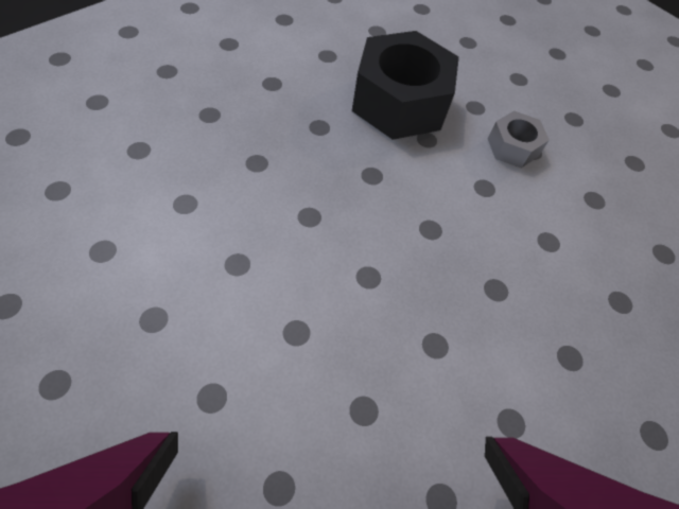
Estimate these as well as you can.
Operator: In this picture, how far from the camera is the nut seen at (521,132)?
A. 17.0 cm
B. 31.5 cm
Robot: A. 17.0 cm
Operator: What's the distance to the spot at (293,495) from the camera position?
A. 21.4 cm
B. 11.0 cm
Robot: B. 11.0 cm
Operator: how far between the nut seen at (521,132) and the spot at (156,328)
A. 13.4 cm
B. 6.7 cm
C. 3.3 cm
Robot: A. 13.4 cm
Operator: Which is farther out, the spot at (354,356) or the spot at (368,148)?
A. the spot at (368,148)
B. the spot at (354,356)
Robot: A. the spot at (368,148)
Operator: Which is closer to where the photo was taken from, the spot at (420,172) or the spot at (661,16)?
A. the spot at (420,172)
B. the spot at (661,16)
Robot: A. the spot at (420,172)
Operator: depth from camera for the spot at (156,328)
A. 12.6 cm
B. 3.5 cm
C. 6.6 cm
Robot: A. 12.6 cm
Operator: How far back from the lens is the spot at (658,321)?
A. 68.2 cm
B. 31.0 cm
C. 14.1 cm
D. 6.4 cm
Robot: C. 14.1 cm
